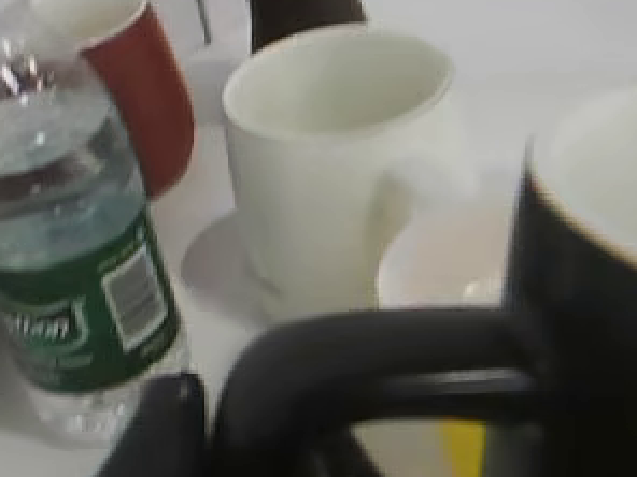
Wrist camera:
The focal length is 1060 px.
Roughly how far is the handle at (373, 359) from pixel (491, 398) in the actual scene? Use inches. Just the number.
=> 0.4
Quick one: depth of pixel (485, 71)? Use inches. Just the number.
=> 21.2
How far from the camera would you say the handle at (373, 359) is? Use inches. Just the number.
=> 3.6
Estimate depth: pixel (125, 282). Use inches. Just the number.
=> 13.0
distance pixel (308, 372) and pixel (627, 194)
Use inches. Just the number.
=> 1.9
